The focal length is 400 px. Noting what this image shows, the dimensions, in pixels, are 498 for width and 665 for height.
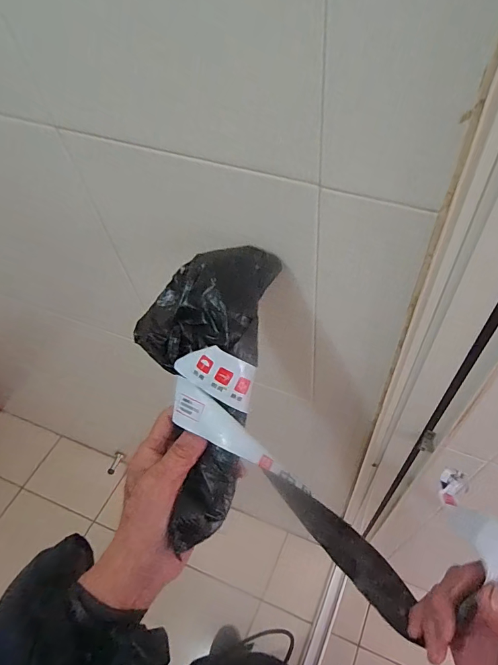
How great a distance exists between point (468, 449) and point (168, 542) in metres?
0.39

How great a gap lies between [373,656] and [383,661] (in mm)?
31

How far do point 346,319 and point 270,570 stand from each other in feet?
3.78

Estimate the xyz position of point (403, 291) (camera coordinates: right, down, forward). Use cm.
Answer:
(13.8, -3.4, 35.3)

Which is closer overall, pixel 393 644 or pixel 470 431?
pixel 470 431

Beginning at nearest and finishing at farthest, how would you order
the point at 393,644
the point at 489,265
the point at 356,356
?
1. the point at 489,265
2. the point at 356,356
3. the point at 393,644

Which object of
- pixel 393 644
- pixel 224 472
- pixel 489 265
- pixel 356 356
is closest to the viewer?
pixel 489 265

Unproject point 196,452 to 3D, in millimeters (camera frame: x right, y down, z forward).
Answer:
(-43, 103, 333)

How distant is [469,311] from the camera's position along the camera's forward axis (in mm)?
329

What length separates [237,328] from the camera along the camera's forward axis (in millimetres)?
332

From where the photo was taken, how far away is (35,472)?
1.65 metres

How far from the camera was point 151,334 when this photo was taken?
1.150 feet

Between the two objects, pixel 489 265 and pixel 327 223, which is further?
pixel 327 223

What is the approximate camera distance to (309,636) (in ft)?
3.66

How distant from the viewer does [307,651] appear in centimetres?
109.5

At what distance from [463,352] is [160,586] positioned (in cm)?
33.6

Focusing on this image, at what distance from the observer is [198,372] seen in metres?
0.34

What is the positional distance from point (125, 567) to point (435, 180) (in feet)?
1.19

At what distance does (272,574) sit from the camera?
123.5cm

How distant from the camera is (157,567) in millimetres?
303

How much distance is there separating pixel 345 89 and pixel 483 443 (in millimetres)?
411

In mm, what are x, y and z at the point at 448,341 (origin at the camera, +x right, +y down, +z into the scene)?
(188, 10, 362)

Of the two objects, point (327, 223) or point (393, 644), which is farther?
point (393, 644)
